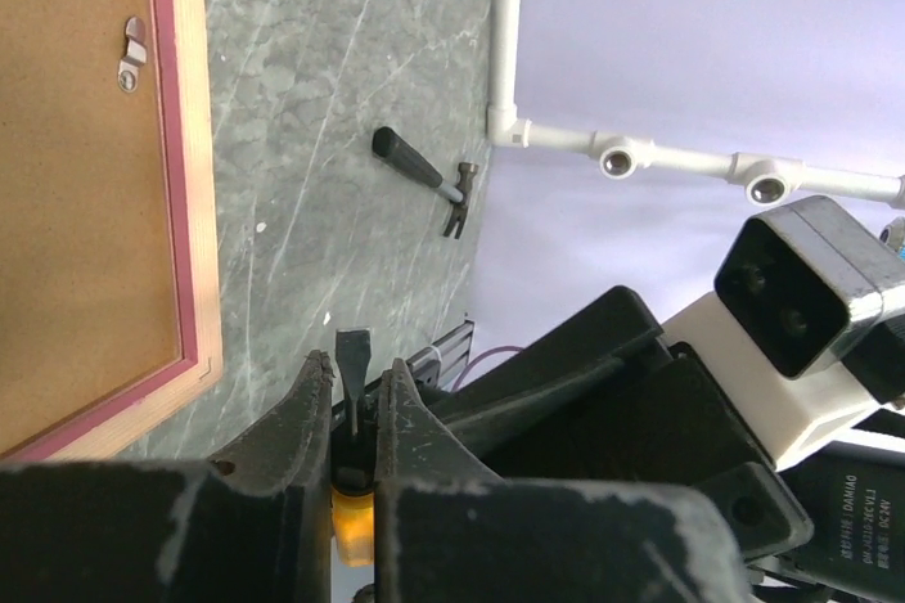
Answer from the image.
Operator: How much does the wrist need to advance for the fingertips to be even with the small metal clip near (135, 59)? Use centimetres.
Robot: About 9.1 centimetres
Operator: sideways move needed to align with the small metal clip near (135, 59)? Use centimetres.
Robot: Left by 7.6 centimetres
